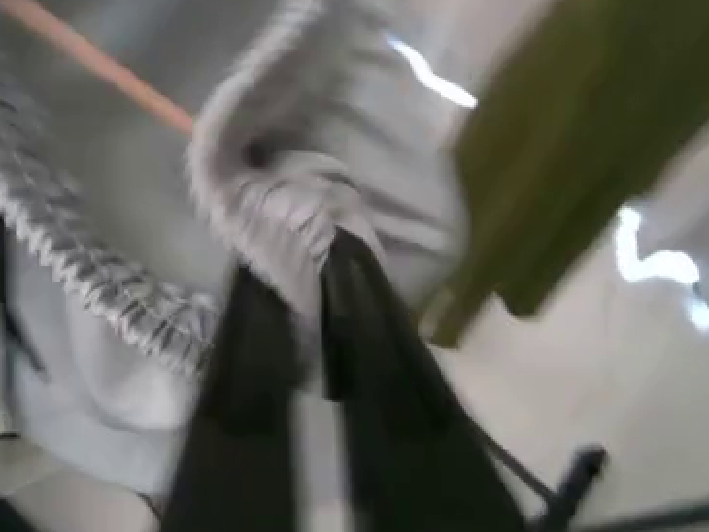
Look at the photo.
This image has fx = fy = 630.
### Judging from the image, how far is the surface at (624, 348) from the surface at (537, 99), in meters? A rough figure will do. Digits only.
1.0

### Along the viewing direction, how far away is the surface at (537, 99), in meters? A rough figure will do. Digits only.
0.5

### Less than 0.51 meters between the lens and the surface at (686, 432)? Reply YES or NO.
NO

